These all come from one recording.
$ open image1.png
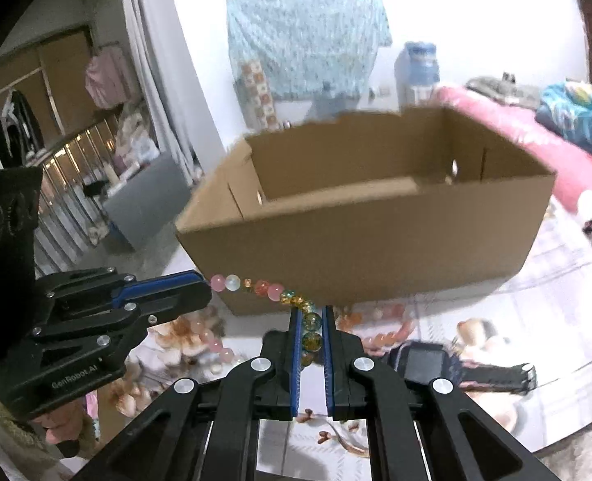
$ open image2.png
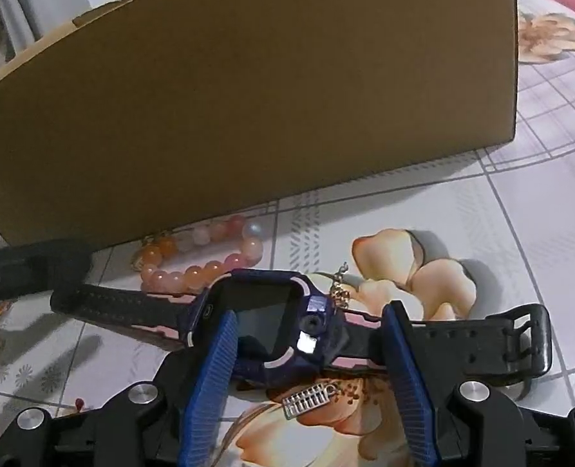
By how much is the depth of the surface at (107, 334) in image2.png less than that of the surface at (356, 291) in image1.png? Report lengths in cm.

3.4 cm

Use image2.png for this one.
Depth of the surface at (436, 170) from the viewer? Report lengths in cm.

17.3 cm

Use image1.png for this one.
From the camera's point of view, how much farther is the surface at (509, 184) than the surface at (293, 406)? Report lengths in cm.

5.7 cm

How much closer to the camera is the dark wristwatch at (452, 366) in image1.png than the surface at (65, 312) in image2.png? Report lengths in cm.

4.9 cm

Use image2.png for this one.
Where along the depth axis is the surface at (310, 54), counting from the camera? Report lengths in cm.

13.8 cm

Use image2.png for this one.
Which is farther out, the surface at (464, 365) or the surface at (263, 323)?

The surface at (263, 323)

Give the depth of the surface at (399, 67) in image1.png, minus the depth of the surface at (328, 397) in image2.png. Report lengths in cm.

144.3 cm

